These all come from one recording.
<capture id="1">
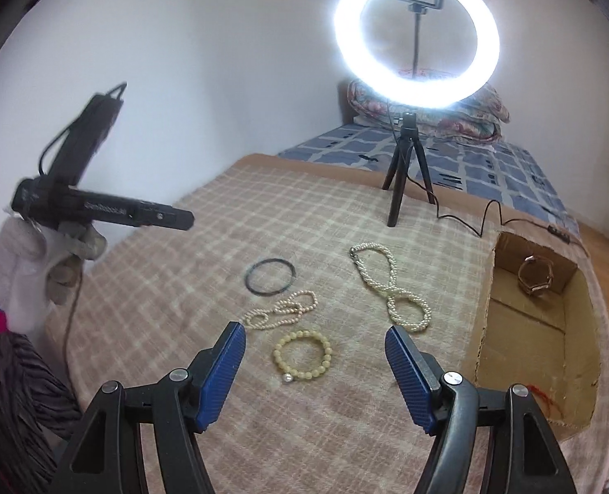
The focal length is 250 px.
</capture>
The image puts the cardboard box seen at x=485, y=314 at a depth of 18.6 cm.
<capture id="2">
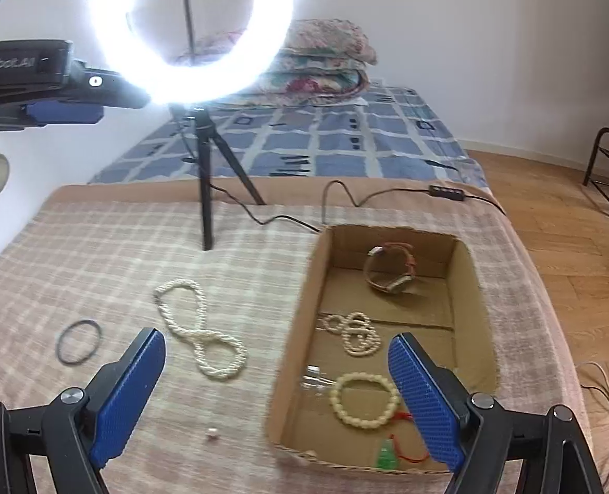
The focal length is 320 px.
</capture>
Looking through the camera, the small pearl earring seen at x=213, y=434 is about 24.0 cm away.
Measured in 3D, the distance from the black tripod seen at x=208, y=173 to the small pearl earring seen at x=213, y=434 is 34.0 cm.
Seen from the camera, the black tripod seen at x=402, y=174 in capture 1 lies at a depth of 40.4 cm.
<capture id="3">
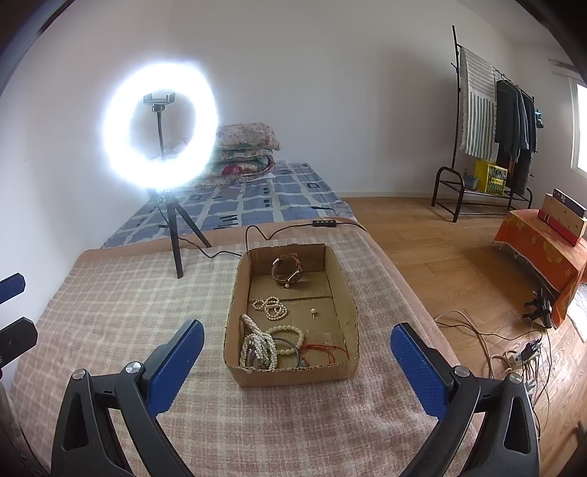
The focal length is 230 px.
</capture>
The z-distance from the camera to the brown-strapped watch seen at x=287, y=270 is 45.8 cm.
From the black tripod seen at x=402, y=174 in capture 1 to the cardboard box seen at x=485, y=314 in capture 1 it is 28.9 cm.
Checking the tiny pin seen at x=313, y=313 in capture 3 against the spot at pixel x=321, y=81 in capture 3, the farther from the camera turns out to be the spot at pixel x=321, y=81 in capture 3.
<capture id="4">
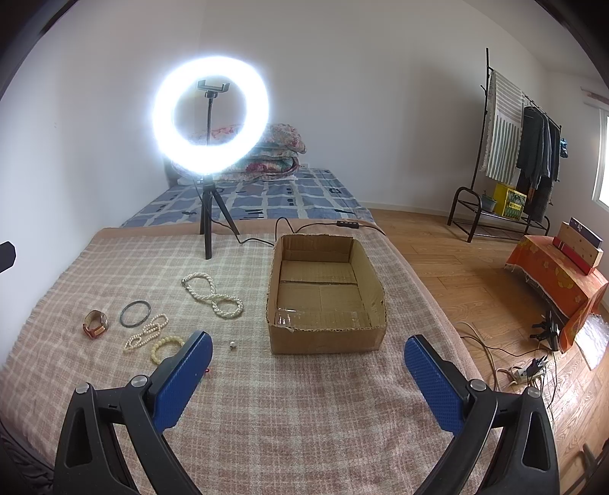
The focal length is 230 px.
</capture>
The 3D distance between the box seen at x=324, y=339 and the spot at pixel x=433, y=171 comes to 202.3 cm.
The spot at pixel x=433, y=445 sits 19.4 cm from the camera.
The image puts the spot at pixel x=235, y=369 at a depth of 29.1 cm.
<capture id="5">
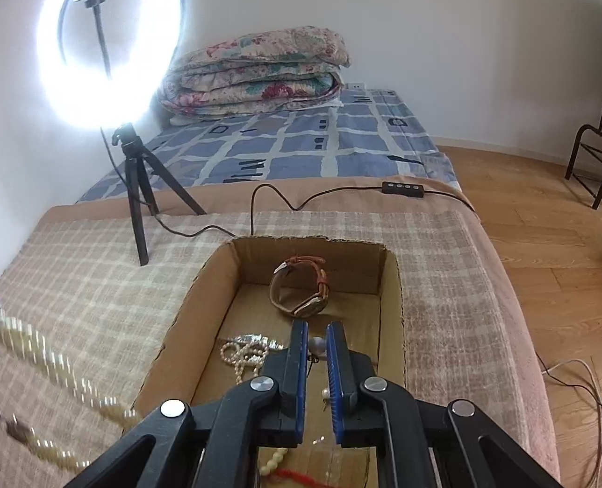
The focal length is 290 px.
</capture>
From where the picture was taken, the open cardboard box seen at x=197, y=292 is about 24.3 cm away.
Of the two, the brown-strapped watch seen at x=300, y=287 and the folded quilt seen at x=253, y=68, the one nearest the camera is the brown-strapped watch.
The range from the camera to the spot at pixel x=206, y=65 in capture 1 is 49.5 cm.
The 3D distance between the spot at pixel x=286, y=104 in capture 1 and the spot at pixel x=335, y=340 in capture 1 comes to 82.2 cm.
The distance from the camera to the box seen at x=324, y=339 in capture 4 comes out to 29.4 cm.
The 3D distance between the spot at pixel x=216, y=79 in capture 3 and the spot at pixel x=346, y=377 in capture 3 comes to 180.1 cm.
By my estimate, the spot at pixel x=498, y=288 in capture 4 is 103.1 cm from the camera.
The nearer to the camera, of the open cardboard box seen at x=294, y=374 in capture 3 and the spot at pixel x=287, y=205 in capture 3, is the open cardboard box seen at x=294, y=374 in capture 3.
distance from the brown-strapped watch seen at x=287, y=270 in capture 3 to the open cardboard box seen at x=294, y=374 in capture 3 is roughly 24.6 cm
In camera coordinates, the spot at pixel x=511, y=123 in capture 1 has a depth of 97.9 cm.
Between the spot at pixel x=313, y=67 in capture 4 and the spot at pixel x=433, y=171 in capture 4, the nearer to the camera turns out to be the spot at pixel x=313, y=67 in capture 4.
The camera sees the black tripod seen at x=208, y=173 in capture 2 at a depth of 43.6 cm.
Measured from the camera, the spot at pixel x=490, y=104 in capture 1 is 68.4 cm away.
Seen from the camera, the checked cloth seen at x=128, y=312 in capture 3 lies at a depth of 37.2 cm.
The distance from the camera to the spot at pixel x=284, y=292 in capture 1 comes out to 32.2 cm.
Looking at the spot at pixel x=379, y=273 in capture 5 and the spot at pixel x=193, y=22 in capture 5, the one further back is the spot at pixel x=193, y=22 in capture 5.
